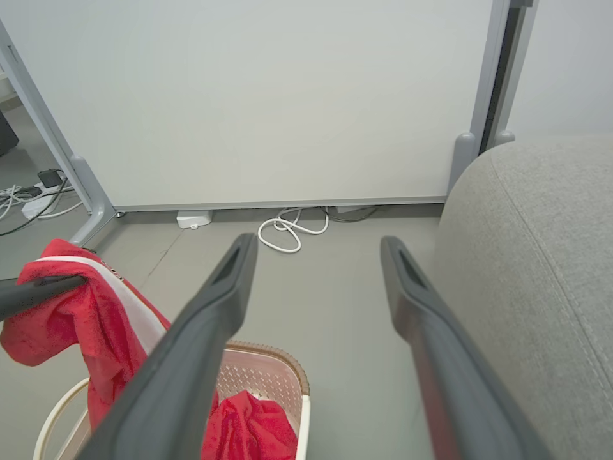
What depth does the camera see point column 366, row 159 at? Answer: About 71.6 cm.
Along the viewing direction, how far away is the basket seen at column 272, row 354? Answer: About 40.1 cm.
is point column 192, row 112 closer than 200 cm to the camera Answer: Yep.
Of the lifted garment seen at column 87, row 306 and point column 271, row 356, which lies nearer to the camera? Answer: The lifted garment seen at column 87, row 306.
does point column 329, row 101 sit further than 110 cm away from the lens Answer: Nope.
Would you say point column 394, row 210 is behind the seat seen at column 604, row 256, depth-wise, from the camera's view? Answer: Yep.
